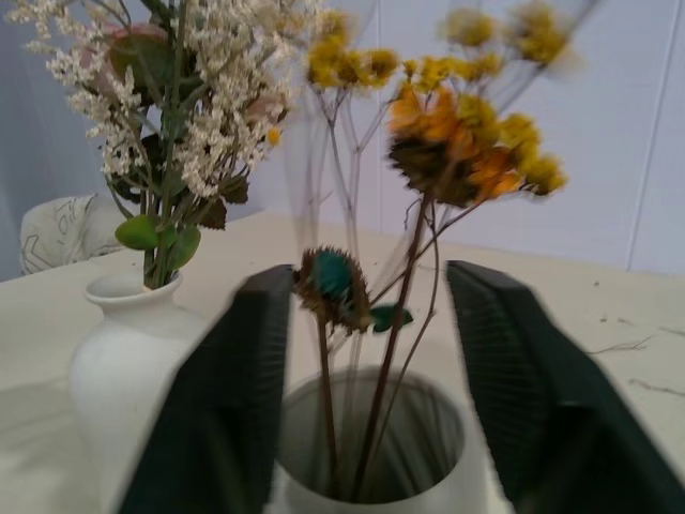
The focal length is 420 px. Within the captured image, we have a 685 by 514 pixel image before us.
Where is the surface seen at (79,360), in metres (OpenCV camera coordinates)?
(-0.129, 0.053, 0.213)

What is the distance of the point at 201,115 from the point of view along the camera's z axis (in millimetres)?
187

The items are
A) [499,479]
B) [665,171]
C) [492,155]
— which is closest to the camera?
[499,479]

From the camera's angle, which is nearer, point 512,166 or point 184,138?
point 512,166

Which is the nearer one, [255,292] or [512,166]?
[255,292]

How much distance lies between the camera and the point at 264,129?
0.200m

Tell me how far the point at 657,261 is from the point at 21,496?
69.9 centimetres

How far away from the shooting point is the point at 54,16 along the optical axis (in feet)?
0.581

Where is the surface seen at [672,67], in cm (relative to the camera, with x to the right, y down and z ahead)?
(39.4, -21.7, 48.7)

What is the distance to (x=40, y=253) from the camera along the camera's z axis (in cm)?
114.8

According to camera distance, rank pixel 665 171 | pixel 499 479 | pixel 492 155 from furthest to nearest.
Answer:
pixel 665 171 → pixel 492 155 → pixel 499 479

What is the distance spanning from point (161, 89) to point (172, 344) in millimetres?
121

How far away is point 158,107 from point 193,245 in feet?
0.235

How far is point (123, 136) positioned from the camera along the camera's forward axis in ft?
0.595

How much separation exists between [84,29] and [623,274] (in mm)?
669

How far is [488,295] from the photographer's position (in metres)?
0.080

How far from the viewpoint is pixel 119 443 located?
0.680ft

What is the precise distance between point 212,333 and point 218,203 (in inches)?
5.96

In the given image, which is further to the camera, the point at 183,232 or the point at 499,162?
the point at 183,232

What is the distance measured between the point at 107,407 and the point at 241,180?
0.129m

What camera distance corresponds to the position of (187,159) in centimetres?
19.0

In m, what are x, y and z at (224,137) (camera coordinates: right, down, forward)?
(-0.050, -0.053, 0.192)

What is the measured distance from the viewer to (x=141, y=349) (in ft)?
0.684
